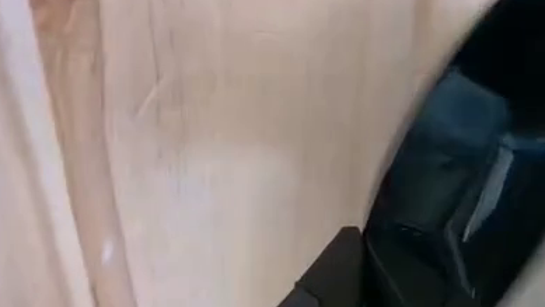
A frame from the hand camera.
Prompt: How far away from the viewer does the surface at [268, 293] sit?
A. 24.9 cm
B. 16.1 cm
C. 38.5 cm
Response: B. 16.1 cm

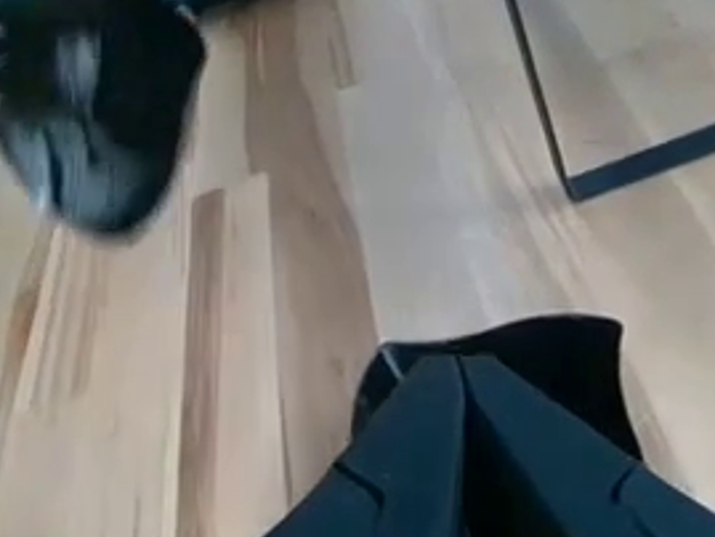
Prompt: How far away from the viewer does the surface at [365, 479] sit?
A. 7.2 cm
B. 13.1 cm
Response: A. 7.2 cm

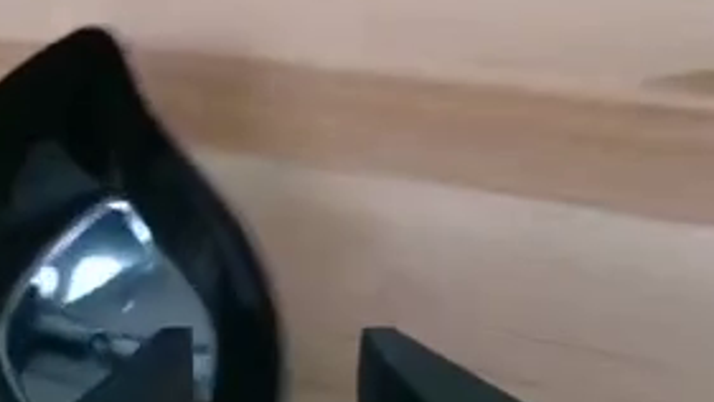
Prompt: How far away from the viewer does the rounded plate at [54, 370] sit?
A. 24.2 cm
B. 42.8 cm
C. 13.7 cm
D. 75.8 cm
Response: C. 13.7 cm

